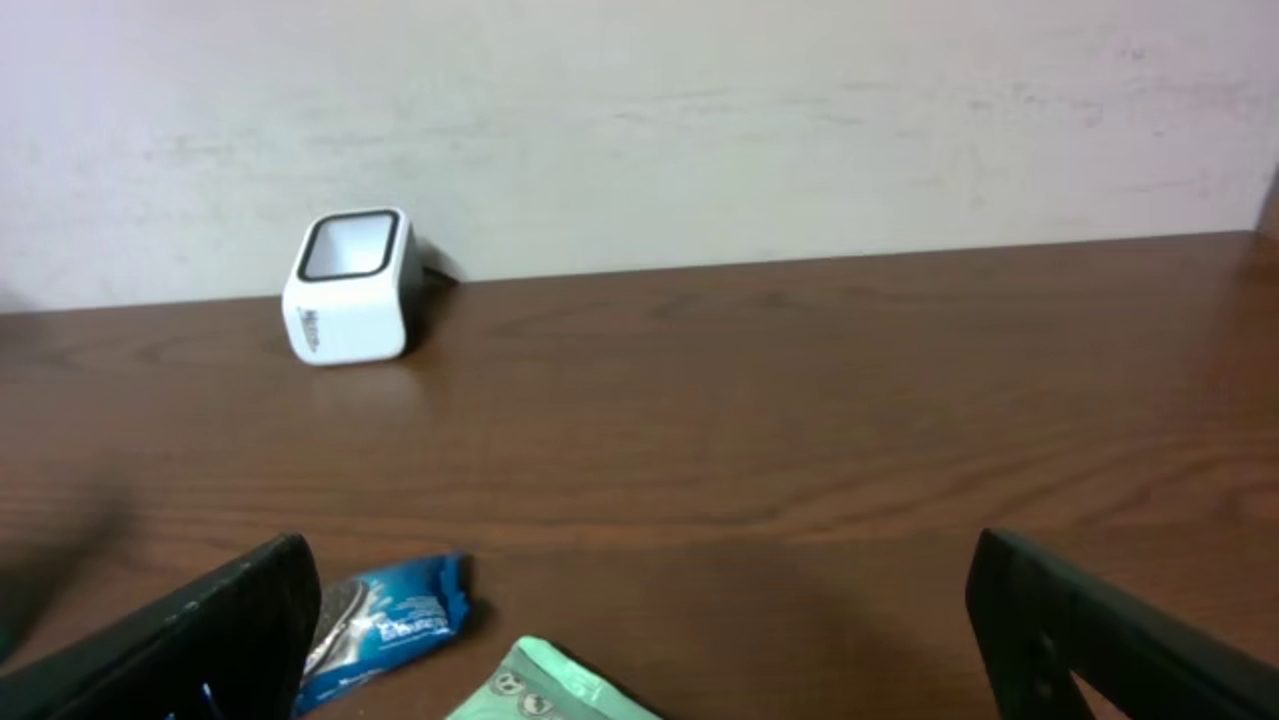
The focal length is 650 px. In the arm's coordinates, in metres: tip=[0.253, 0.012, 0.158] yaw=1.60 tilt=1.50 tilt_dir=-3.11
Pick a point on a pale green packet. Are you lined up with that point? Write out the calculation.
Pale green packet: pixel (544, 689)
Spot straight below the gripper: below the picture
Error right in the picture ≈ -0.049 m
Error up in the picture ≈ 0.088 m
Picture right, in the arm's axes = (cos(yaw), sin(yaw)) = (cos(1.60), sin(1.60)) = (-0.029, 1.000)
Picture up, in the arm's axes = (-sin(yaw), cos(yaw)) = (-1.000, -0.029)
Move = error right · picture right + error up · picture up = -0.049 · (-0.029, 1.000) + 0.088 · (-1.000, -0.029) = (-0.087, -0.052) m
New position = tip + move = (0.253, 0.012) + (-0.087, -0.052) = (0.166, -0.040) m
Distance to move = √((-0.087)² + (-0.052)²) = 0.101 m
Lined up (within 0.02 m)? 0.101 ≥ 0.02, so no
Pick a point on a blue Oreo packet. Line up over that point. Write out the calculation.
Blue Oreo packet: pixel (392, 611)
Spot straight below the gripper: below the picture
Error right in the picture ≈ -0.114 m
Error up in the picture ≈ 0.116 m
Picture right, in the arm's axes = (cos(yaw), sin(yaw)) = (cos(1.60), sin(1.60)) = (-0.029, 1.000)
Picture up, in the arm's axes = (-sin(yaw), cos(yaw)) = (-1.000, -0.029)
Move = error right · picture right + error up · picture up = -0.114 · (-0.029, 1.000) + 0.116 · (-1.000, -0.029) = (-0.113, -0.117) m
New position = tip + move = (0.253, 0.012) + (-0.113, -0.117) = (0.140, -0.105) m
Distance to move = √((-0.113)² + (-0.117)²) = 0.163 m
Lined up before the move (within 0.02 m)? 0.163 ≥ 0.02, so no
